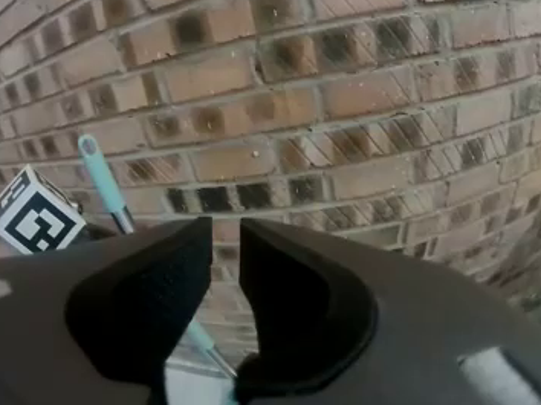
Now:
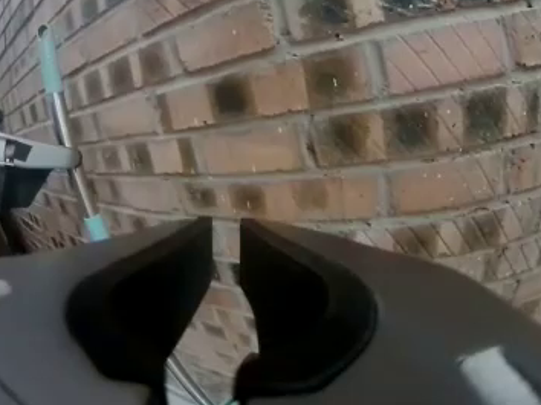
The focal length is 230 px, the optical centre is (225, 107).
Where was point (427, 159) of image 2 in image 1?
[350, 71]
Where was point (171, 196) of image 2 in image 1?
[136, 132]
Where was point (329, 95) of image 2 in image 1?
[270, 22]
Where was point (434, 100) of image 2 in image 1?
[352, 24]
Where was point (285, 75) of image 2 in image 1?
[235, 8]
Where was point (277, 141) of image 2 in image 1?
[231, 64]
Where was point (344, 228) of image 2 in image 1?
[291, 135]
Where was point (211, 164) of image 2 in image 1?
[174, 93]
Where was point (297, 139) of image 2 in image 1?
[247, 61]
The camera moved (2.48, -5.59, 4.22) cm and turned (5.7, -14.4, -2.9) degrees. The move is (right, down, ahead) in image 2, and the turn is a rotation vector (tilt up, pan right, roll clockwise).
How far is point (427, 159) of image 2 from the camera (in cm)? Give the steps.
Match in image 1: (350, 71)
Lens distortion: too large to triangulate
Depth by eye ≈ 16.3 cm
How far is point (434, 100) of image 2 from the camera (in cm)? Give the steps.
Match in image 1: (352, 24)
Lens distortion: too large to triangulate
Depth by eye ≈ 15.4 cm
